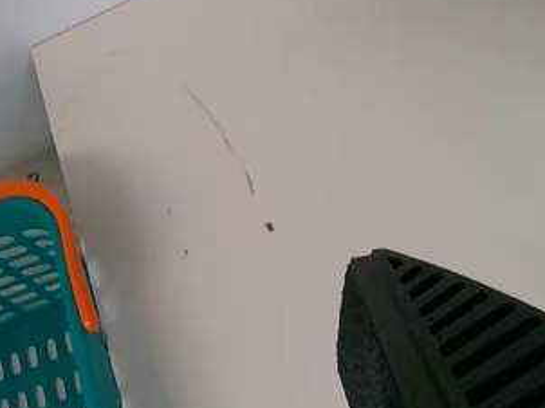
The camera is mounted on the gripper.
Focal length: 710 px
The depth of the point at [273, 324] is 43.9 cm.
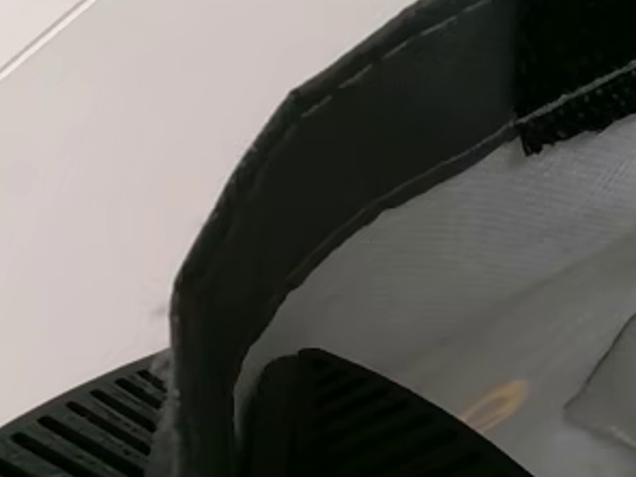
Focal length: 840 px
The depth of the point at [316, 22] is 35.1 cm.
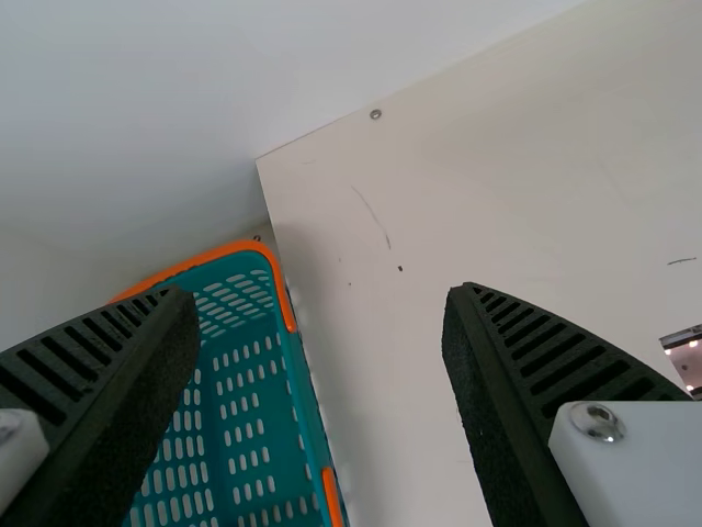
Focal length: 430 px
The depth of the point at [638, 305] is 37.9 cm.
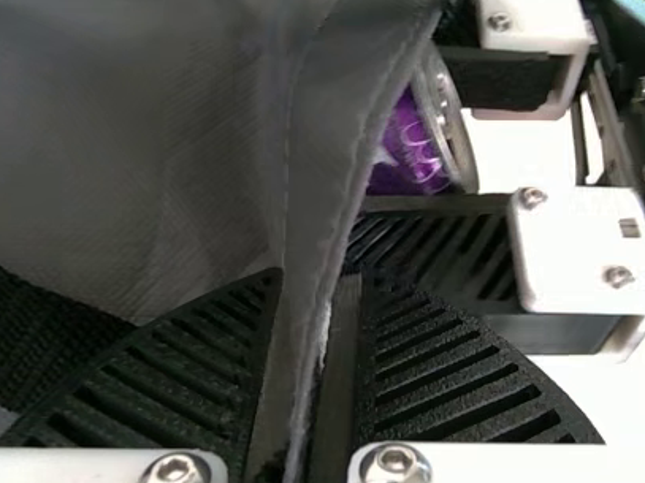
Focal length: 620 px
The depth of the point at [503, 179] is 38.9 cm.
